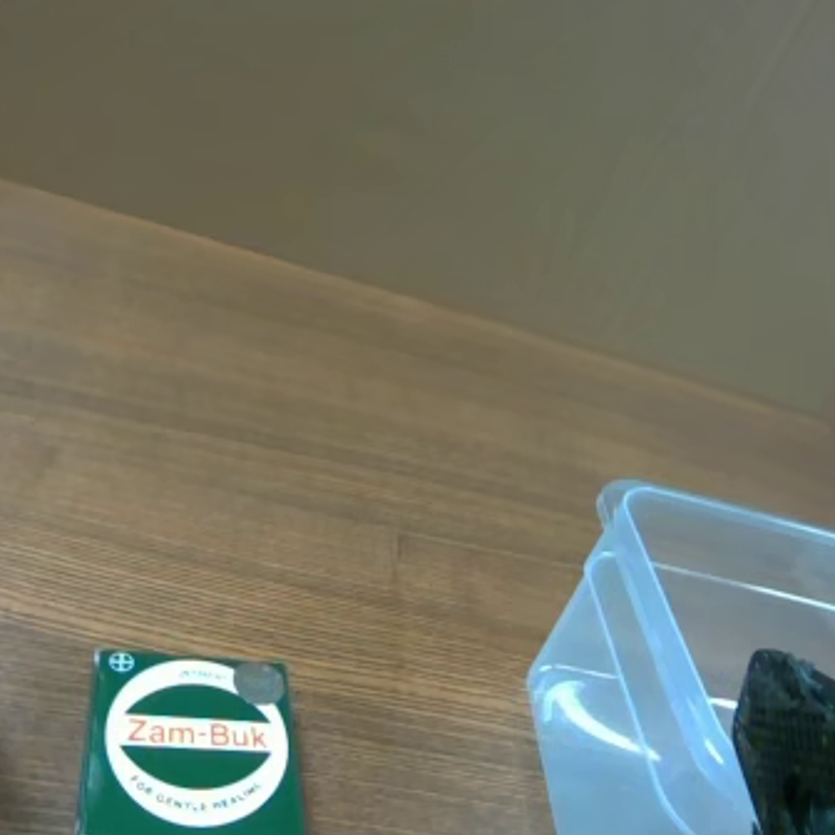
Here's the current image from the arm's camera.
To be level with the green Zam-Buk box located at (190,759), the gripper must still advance 9.6cm.
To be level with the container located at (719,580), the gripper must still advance 18.5cm.
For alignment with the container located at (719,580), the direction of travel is right.
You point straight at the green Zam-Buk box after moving 4.8cm to the left and 12.5cm down.
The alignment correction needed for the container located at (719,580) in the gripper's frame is 14.4cm to the right and 13.0cm down.
